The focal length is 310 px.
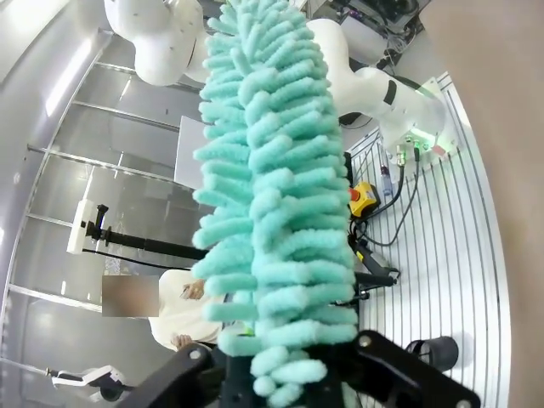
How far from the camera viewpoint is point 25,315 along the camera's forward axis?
1767 millimetres

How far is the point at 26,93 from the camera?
1.77 meters

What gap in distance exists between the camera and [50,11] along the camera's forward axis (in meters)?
1.50

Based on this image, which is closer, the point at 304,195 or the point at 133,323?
the point at 304,195

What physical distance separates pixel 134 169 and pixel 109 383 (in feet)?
6.53

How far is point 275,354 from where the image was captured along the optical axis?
0.09 meters

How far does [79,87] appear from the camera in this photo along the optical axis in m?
2.43

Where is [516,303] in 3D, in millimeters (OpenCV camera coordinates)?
(349, 133, 323)

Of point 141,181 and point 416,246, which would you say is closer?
point 416,246

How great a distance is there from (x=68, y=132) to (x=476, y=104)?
2937mm

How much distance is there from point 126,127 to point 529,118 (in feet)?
9.66

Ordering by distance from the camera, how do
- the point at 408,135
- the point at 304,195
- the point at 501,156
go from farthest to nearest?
1. the point at 408,135
2. the point at 501,156
3. the point at 304,195

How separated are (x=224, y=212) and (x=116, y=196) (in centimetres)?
259.8

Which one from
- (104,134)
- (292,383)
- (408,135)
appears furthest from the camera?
(104,134)

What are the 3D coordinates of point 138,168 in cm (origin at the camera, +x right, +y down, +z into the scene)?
(-119.8, -36.8, 253.3)

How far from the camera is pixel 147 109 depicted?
275.5cm

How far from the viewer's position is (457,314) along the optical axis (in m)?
0.54

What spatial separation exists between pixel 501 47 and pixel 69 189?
279.0 centimetres

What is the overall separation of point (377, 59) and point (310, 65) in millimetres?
2224

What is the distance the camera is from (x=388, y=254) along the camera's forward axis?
2.548 ft

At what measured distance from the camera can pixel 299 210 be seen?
10.2 cm

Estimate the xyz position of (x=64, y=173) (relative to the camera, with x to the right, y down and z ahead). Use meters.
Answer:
(-1.791, -0.310, 2.192)

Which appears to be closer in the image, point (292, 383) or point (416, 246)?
point (292, 383)
